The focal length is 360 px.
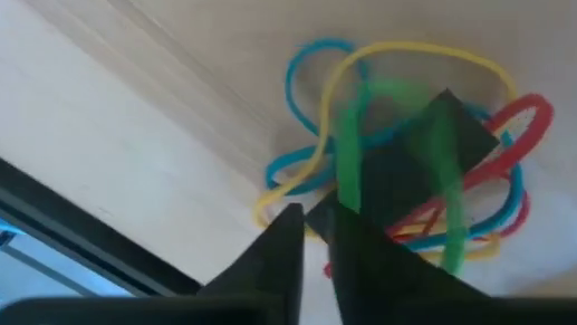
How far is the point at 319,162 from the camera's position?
0.383ft

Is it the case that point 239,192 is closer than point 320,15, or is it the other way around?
point 320,15

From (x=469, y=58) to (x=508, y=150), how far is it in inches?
1.06

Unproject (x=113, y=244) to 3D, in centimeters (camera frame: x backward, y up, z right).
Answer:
(-15.8, -3.6, -7.7)

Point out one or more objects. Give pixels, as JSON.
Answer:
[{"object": "green band", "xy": [352, 147]}]

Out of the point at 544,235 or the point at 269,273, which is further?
the point at 544,235

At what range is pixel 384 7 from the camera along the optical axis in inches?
3.51

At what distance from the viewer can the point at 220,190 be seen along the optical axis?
0.433 feet

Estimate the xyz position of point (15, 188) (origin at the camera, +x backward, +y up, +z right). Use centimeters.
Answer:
(-14.5, -1.0, -11.1)

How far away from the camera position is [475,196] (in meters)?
0.12

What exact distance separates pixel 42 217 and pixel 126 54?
0.09 m

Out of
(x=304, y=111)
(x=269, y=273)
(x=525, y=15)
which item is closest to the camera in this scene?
(x=269, y=273)

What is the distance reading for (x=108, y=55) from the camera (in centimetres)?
10.6

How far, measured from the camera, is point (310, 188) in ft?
0.41

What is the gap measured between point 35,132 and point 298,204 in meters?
0.10

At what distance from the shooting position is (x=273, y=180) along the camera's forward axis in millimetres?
125

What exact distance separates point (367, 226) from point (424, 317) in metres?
0.03

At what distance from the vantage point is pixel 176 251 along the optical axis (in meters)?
0.16
